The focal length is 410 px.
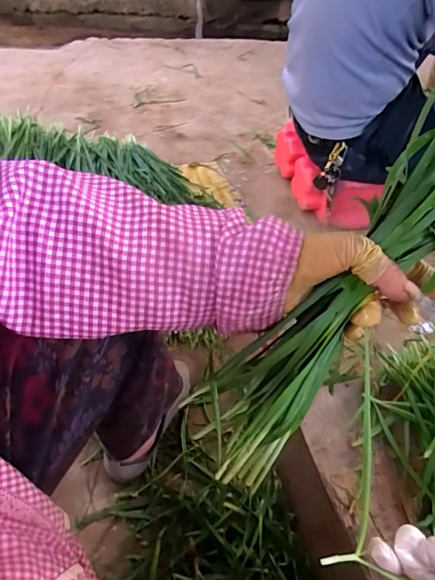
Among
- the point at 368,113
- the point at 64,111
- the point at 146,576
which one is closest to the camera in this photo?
the point at 146,576

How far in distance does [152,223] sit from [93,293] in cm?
6.4

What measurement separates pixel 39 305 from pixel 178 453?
494 mm

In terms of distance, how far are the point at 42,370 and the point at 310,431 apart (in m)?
0.35

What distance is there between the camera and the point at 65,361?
0.33m

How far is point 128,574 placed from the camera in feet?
1.92

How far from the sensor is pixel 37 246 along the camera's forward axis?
0.28m

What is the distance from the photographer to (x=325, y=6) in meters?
0.79

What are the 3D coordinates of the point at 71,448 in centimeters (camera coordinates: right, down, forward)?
(-14.0, 15.3, 39.0)

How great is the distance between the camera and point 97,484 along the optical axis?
0.66 m

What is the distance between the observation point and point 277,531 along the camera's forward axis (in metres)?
0.59

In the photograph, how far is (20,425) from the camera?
337mm

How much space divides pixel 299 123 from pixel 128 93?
0.77 m

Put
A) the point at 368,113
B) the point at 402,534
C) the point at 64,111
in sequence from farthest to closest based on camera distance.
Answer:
the point at 64,111 > the point at 368,113 > the point at 402,534

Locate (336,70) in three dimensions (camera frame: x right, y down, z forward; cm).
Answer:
(23.6, -43.3, 82.7)

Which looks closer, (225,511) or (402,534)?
(402,534)

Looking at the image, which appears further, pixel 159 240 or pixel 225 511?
pixel 225 511

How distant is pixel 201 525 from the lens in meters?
0.61

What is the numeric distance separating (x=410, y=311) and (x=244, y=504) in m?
0.46

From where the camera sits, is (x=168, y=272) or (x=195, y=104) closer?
(x=168, y=272)

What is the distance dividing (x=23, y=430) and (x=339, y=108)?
2.778ft

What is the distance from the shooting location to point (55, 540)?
344 mm

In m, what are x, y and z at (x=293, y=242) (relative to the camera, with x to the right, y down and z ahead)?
(0.053, -0.033, 0.288)
